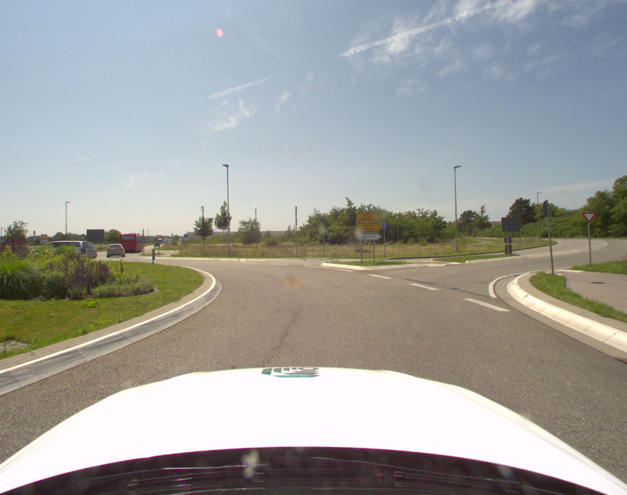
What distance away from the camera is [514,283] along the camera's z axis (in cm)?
1106

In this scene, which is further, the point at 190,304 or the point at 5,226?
the point at 5,226

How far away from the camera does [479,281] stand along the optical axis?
41.9 feet

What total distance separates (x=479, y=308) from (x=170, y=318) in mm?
6305

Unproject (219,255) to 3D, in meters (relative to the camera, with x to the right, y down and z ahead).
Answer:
(-8.84, 0.69, 31.90)

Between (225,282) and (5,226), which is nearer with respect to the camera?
(225,282)

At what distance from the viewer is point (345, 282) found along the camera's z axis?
12312mm

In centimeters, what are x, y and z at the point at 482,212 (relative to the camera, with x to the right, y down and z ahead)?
(2262, -481, 4934)

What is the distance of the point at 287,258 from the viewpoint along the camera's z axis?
2568cm

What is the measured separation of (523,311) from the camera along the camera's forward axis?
7625 mm

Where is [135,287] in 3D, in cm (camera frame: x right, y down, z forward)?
(-420, 93, 791)

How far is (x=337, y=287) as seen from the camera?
11.0 meters

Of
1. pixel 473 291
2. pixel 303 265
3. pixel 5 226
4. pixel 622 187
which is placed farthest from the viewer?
pixel 622 187

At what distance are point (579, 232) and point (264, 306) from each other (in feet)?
317

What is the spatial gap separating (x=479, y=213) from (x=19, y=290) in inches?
2042

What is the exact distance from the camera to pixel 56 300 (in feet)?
22.6

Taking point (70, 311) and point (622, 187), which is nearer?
point (70, 311)

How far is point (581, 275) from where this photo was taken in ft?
49.6

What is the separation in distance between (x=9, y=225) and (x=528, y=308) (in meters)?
64.7

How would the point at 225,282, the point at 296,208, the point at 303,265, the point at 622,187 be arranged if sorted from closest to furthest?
the point at 225,282 → the point at 303,265 → the point at 296,208 → the point at 622,187

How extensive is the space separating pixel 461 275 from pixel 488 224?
38125 mm

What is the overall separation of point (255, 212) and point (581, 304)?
118ft

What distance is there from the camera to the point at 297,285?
11.3 m
